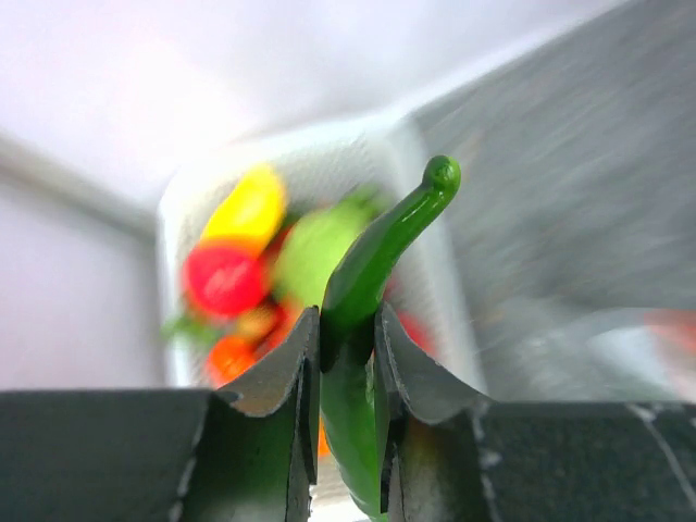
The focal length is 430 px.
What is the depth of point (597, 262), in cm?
46.4
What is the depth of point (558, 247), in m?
0.476
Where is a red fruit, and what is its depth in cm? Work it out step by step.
Pixel: (225, 282)
Endpoints: (183, 280), (268, 280)
Size in pixels = 268 − 183 = 85 px
True size ≈ 7.8 cm
Distance from the camera = focal length × true size ÷ size in pixels = 430 × 7.8 ÷ 85 = 39.5 cm
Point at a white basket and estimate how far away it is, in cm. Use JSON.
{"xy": [322, 160], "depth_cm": 43.6}
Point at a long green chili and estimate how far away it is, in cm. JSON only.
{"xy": [359, 280], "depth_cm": 12.8}
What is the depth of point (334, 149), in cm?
43.2
